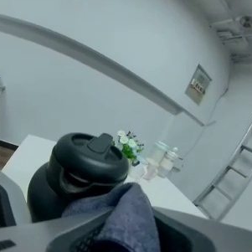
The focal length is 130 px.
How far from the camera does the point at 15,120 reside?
131.3cm

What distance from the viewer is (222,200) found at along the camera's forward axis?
1367 mm

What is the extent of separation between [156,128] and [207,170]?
114.8cm

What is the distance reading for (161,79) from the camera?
1.648 m

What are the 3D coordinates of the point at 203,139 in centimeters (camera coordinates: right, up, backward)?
(145.6, -21.9, -212.5)

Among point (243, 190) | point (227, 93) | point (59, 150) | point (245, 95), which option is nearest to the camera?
point (59, 150)

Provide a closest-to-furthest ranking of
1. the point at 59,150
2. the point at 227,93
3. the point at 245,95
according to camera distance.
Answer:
the point at 59,150 < the point at 245,95 < the point at 227,93

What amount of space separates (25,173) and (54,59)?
1443 millimetres

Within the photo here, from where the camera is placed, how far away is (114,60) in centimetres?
139.7

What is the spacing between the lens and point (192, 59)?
68.05 inches

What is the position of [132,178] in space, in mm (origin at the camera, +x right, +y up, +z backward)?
(31, -247, -560)

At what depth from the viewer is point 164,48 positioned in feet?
5.074

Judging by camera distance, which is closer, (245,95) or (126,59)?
(126,59)

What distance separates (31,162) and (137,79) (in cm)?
157.9

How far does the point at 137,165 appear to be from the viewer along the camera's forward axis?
1.831 ft

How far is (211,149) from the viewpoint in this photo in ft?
6.302

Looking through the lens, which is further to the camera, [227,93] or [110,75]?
[227,93]

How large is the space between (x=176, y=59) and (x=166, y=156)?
1544 mm

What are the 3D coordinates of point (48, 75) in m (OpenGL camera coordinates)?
(-0.894, 0.600, -1.324)

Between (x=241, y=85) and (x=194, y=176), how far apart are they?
1.944m

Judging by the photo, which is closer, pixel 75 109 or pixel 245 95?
pixel 75 109

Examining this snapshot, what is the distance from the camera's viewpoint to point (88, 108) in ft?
5.172

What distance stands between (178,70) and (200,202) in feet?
6.827
